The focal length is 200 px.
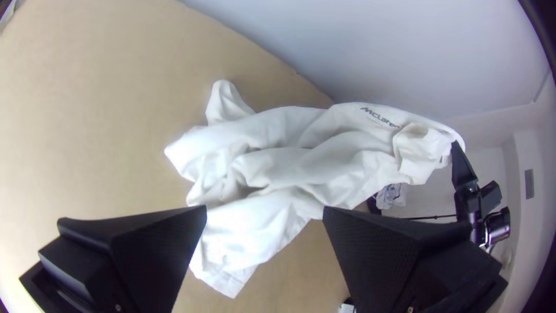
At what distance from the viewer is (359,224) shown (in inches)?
2.87

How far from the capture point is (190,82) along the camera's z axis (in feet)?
0.858

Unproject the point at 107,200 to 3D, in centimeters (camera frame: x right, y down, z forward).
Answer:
(-17.4, 4.5, 16.9)

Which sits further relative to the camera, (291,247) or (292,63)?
(292,63)

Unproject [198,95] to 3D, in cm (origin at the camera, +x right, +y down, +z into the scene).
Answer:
(-9.5, -9.4, 26.9)

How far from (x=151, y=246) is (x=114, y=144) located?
190 millimetres

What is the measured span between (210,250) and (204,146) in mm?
125

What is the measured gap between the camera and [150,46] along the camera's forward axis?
0.712 feet

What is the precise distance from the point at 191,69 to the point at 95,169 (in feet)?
0.638

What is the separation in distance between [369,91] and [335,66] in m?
0.197

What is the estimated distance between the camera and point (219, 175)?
9.12 inches

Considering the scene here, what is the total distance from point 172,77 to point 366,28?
47.5cm

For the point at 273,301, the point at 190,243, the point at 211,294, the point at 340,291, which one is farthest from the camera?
the point at 340,291

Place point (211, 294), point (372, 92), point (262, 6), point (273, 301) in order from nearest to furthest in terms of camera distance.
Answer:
point (211, 294) < point (273, 301) < point (262, 6) < point (372, 92)

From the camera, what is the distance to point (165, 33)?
23.3 centimetres

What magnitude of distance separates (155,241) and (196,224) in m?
0.038

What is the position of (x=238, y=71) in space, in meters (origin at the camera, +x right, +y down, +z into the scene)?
(-0.045, -0.157, 0.329)

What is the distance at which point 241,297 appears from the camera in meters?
0.268

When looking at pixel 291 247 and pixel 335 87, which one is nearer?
pixel 291 247

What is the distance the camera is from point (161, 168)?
0.221 m

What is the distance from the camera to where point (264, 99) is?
364 mm

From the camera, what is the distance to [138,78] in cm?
20.6

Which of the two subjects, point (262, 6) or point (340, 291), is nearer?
point (262, 6)
